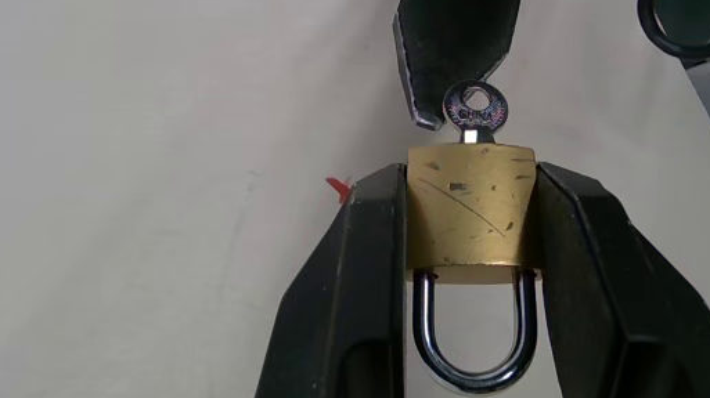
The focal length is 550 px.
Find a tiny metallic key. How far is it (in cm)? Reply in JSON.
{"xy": [469, 188], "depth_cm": 9.5}
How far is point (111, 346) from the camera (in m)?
0.179
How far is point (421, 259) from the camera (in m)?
0.092
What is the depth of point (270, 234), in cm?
20.3
